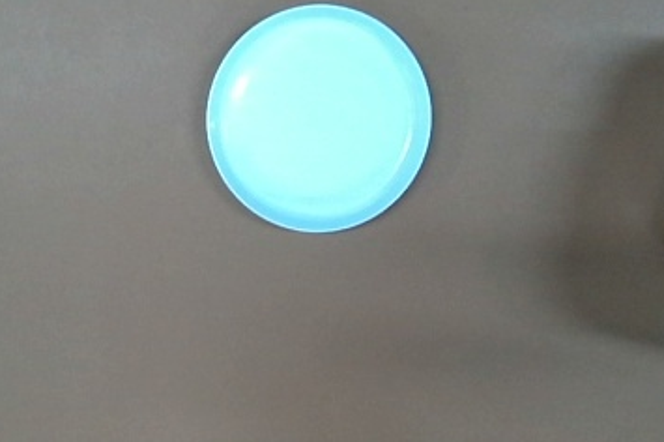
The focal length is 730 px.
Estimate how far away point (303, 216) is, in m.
0.62
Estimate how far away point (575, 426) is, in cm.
65.7
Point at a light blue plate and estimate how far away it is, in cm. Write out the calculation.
Pixel: (318, 96)
Edges: (318, 4), (318, 231)
Size in pixels = 231 - 4 = 227 px
True size ~ 18.5 cm
Depth = focal length * true size / size in pixels = 730 * 18.5 / 227 = 59.5 cm
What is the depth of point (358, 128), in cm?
61.1
